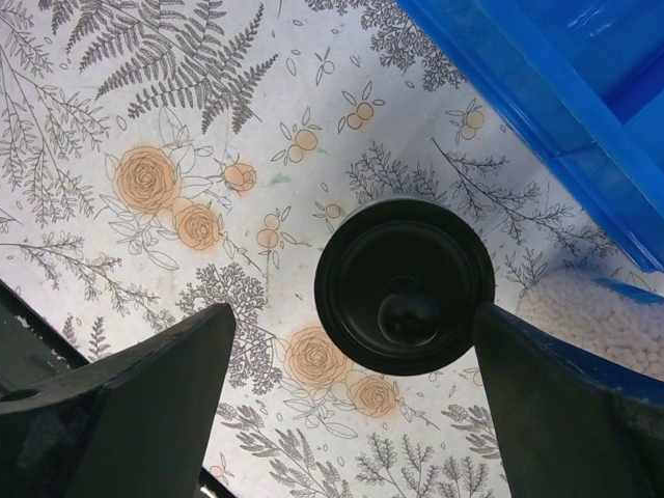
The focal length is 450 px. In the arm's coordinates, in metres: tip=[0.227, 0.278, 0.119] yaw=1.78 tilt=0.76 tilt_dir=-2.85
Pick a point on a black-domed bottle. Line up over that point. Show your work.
Black-domed bottle: pixel (404, 285)
Going straight down, the gripper lands at: (352, 307)
Gap right in the image ≈ 0.017 m
Gap up in the image ≈ 0.009 m
Image right, in the arm's axes = (cos(yaw), sin(yaw)) = (cos(1.78), sin(1.78)) = (-0.208, 0.978)
Image up, in the arm's axes = (-sin(yaw), cos(yaw)) = (-0.978, -0.208)
Move = gap right * image right + gap up * image up = 0.017 * (-0.208, 0.978) + 0.009 * (-0.978, -0.208) = (-0.012, 0.015) m
Goal = tip + move = (0.227, 0.278) + (-0.012, 0.015) = (0.215, 0.293) m
Length of the move = sqrt((-0.012)^2 + 0.015^2) = 0.019 m
Lined up before moving (within 0.02 m)? 0.019 < 0.02, so yes
